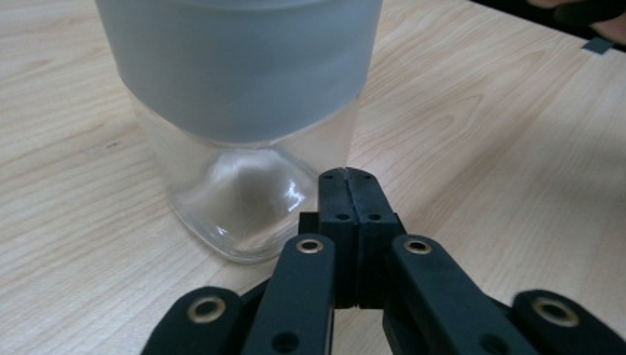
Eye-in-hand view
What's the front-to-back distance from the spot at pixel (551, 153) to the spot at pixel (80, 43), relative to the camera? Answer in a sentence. The spot at pixel (80, 43) is farther by 0.049 meters.
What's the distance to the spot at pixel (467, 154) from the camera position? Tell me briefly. 0.258 meters, roughly.
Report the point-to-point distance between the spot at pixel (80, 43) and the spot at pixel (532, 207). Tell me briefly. Close to 0.432 meters.
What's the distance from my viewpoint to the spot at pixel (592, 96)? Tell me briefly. Maybe 0.330 meters.
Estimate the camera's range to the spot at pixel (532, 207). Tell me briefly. Around 0.231 meters.
